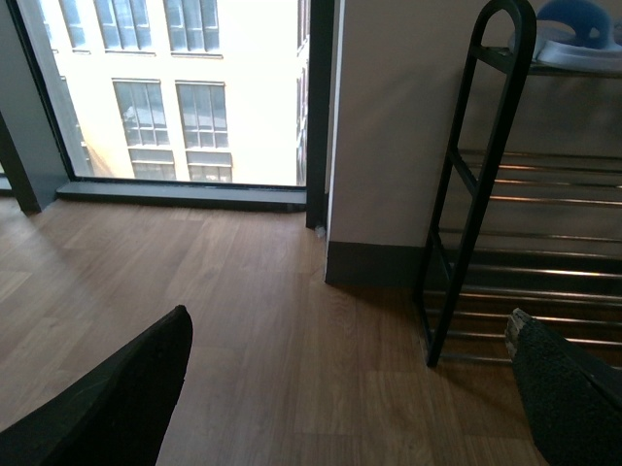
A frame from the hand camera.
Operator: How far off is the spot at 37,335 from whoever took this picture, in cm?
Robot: 75.7 cm.
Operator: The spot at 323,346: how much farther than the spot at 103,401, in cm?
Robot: 66.2 cm.
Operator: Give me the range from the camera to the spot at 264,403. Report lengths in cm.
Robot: 63.1 cm.
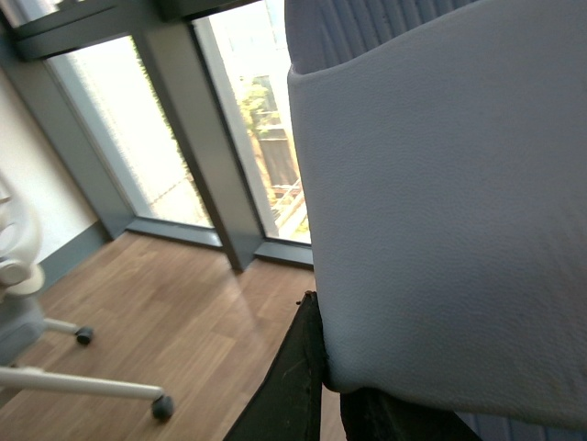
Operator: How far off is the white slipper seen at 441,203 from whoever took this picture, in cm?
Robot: 7.1 cm.
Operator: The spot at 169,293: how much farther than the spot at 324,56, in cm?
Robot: 115.1 cm.
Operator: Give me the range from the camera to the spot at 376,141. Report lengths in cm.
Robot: 7.5 cm.
